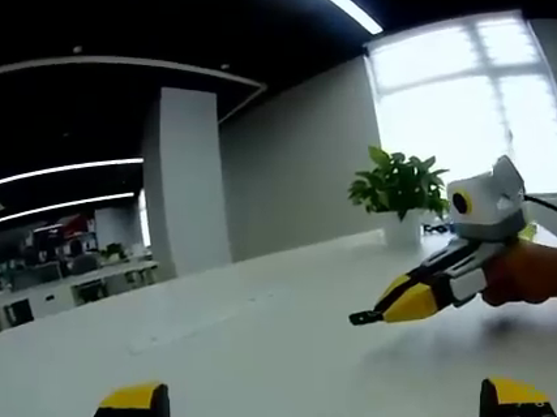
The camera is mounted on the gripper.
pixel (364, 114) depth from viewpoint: 2.5 m
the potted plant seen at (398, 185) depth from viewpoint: 0.8 m
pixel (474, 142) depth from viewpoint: 1.8 m
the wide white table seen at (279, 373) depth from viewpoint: 0.2 m
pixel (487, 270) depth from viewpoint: 0.2 m
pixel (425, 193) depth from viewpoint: 0.8 m
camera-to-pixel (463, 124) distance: 1.9 m
